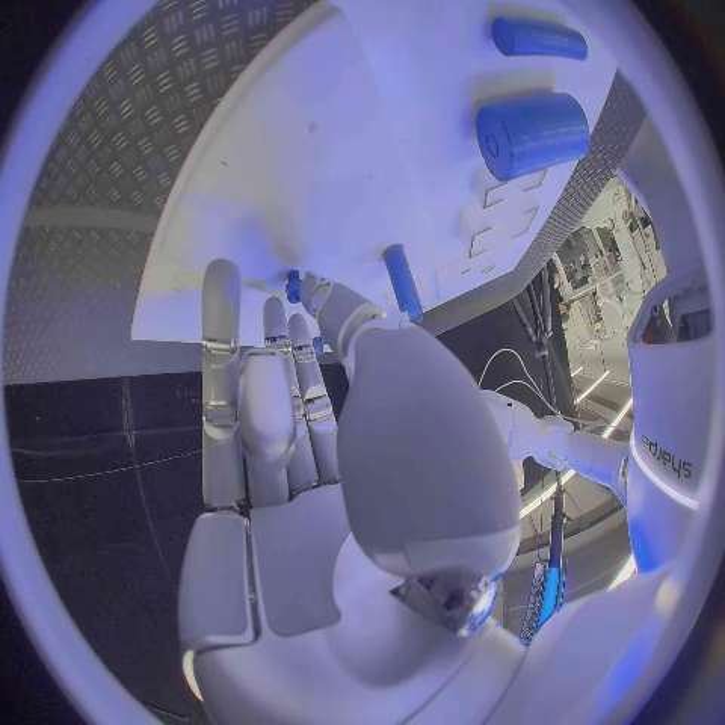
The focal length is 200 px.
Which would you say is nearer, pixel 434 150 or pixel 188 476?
pixel 434 150

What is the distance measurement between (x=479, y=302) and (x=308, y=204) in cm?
52.3

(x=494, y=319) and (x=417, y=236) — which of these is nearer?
(x=417, y=236)

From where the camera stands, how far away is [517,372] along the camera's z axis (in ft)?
2.081

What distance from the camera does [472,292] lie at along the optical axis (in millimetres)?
365

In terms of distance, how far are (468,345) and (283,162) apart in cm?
78.0

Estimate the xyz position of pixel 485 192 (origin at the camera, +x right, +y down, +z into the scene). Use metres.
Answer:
(0.088, -0.091, 0.102)

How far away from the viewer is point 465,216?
132mm

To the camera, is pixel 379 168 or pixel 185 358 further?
pixel 185 358

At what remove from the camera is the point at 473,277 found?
10.62 inches

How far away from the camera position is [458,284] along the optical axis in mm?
280

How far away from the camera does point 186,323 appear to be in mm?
139

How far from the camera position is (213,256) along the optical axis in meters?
0.098

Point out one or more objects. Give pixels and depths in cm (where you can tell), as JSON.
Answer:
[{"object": "small blue peg", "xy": [292, 284], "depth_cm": 12.2}, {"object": "thin bar", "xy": [539, 35]}, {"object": "thick blue cylinder", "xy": [532, 132]}]

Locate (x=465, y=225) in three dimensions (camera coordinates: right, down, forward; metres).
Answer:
(0.090, -0.088, 0.136)

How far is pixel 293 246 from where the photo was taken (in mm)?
121

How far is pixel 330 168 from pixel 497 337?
795mm

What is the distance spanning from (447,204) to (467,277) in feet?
0.546
